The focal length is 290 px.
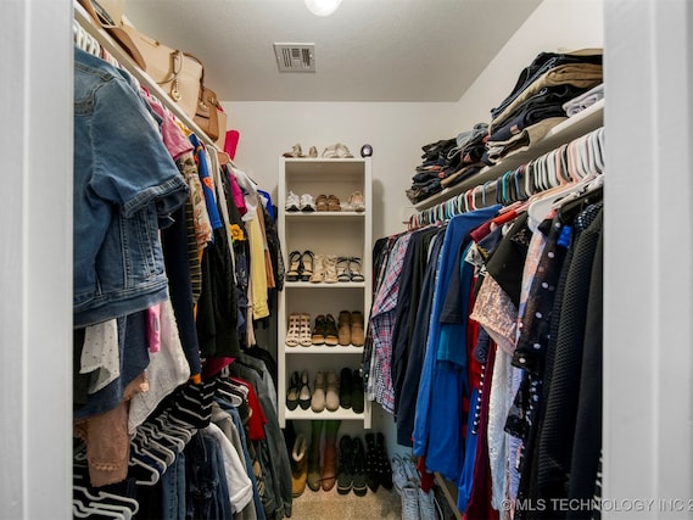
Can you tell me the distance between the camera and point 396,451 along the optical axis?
158 cm

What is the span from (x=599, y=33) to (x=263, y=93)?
4.63 feet

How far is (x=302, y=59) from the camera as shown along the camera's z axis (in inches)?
52.6

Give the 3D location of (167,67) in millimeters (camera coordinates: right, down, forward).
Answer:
(-576, -617, 904)

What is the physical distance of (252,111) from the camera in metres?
1.66

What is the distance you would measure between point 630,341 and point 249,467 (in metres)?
1.15

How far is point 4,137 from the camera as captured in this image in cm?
22

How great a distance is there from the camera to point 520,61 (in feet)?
3.89

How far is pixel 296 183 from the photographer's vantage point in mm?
1666

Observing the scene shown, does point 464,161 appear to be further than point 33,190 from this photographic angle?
Yes

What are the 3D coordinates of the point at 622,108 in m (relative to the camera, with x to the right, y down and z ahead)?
(0.26, -0.14, 0.28)

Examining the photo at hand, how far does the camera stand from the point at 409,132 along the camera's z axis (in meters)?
1.73

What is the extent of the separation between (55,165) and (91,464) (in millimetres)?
493

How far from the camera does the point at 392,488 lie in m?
1.45

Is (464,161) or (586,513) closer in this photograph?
(586,513)

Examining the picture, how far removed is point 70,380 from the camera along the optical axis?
275 millimetres

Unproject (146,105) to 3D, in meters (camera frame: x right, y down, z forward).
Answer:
(-0.39, -0.30, 0.54)

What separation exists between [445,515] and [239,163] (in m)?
1.94

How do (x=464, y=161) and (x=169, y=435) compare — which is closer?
(x=169, y=435)

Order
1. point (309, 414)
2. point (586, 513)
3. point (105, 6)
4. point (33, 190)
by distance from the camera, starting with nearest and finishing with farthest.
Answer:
point (33, 190), point (586, 513), point (105, 6), point (309, 414)

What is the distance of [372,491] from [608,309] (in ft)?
5.19

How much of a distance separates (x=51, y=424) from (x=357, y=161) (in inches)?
53.6

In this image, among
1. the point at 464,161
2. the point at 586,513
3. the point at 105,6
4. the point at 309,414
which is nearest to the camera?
the point at 586,513
